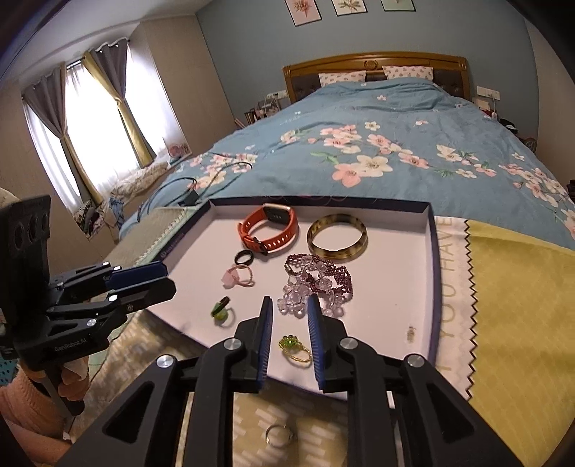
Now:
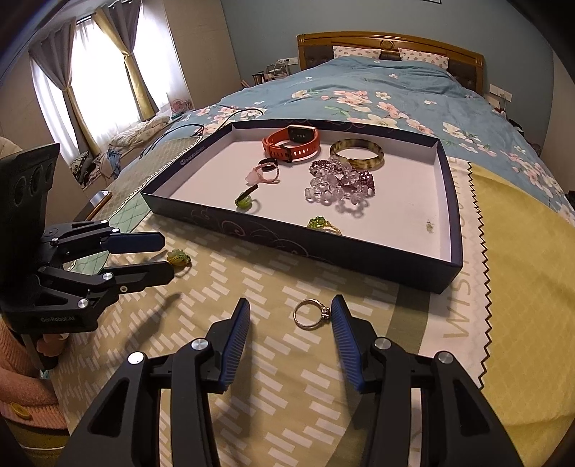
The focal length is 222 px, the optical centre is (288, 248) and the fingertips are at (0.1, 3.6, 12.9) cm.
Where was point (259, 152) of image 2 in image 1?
[237, 237]
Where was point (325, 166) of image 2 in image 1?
[301, 261]
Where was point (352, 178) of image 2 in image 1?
[327, 282]
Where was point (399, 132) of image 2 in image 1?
[383, 201]
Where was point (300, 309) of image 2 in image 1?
[271, 431]
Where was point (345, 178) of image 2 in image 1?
[319, 281]
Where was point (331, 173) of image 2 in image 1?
[304, 276]
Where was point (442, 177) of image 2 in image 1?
[431, 256]
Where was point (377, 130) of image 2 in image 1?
[359, 202]
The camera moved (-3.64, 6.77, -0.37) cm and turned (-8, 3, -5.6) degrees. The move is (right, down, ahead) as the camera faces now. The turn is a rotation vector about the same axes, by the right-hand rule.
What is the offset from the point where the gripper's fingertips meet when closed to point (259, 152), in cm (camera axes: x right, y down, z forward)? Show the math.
Match in image 1: (237, 237)
Lens distortion: too large to triangulate
Depth: about 26.9 cm
Right of the camera: about -3.8 cm
Down from the camera: about -12.7 cm
Offset = (right, down, depth) - fingertips = (-3.8, -12.7, 26.9) - (0.1, 3.6, 12.9) = (-3.9, -16.3, 14.0) cm
Is that point where the fingertips would close? no
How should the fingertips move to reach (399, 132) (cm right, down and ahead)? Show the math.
Match in image 1: (383, 201)
Lens distortion: too large to triangulate
Depth: about 21.0 cm
Right of the camera: about 12.9 cm
Down from the camera: about -13.6 cm
Offset = (right, down, depth) - fingertips = (12.9, -13.6, 21.0) - (0.1, 3.6, 12.9) = (12.8, -17.2, 8.1) cm
Is that point where the fingertips would close? no
